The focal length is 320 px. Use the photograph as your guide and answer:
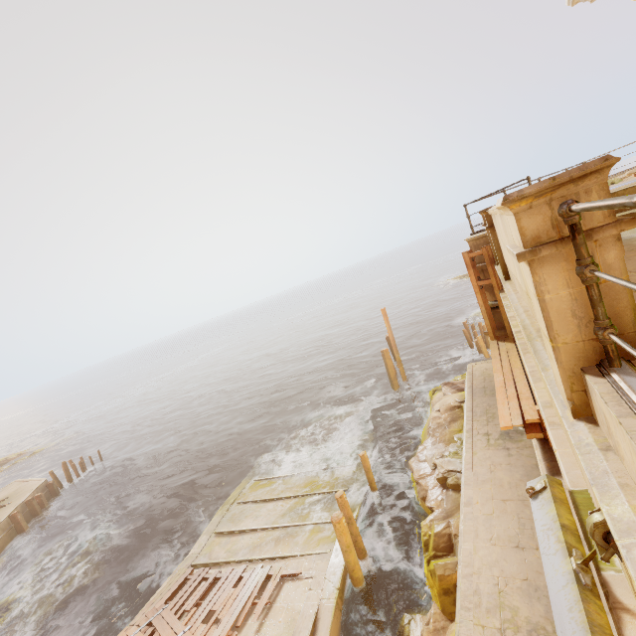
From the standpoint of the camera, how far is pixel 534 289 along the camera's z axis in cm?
211

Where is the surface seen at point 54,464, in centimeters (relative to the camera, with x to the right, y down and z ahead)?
(-3114, 1730, 3753)

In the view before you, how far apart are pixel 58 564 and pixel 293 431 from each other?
14.0 m

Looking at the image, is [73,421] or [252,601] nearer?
[252,601]

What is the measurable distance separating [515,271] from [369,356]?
28.3m

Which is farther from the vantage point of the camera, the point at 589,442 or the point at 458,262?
the point at 458,262

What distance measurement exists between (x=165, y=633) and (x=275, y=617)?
3.24 metres

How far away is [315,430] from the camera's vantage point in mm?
19703

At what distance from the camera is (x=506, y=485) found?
6.92 meters

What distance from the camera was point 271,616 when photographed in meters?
8.61

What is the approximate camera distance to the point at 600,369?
6.27ft

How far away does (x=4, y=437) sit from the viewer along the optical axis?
79625mm

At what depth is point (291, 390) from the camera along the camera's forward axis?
31328mm

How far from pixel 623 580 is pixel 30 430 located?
337 ft

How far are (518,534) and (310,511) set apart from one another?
863 centimetres

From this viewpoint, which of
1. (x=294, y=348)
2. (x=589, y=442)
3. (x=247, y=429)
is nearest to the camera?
(x=589, y=442)

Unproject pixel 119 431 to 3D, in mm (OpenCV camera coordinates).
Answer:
(-25580, 14681, 41031)

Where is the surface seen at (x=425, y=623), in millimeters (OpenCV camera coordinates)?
(2425, 6873, 7152)

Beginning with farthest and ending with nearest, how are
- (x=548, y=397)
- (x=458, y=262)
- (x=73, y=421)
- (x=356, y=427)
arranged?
(x=458, y=262)
(x=73, y=421)
(x=356, y=427)
(x=548, y=397)

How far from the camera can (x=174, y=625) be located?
9.07m

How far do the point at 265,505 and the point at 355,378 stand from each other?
15.2 meters

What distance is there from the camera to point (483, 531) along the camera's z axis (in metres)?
6.12

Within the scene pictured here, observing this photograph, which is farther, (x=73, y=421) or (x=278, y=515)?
(x=73, y=421)
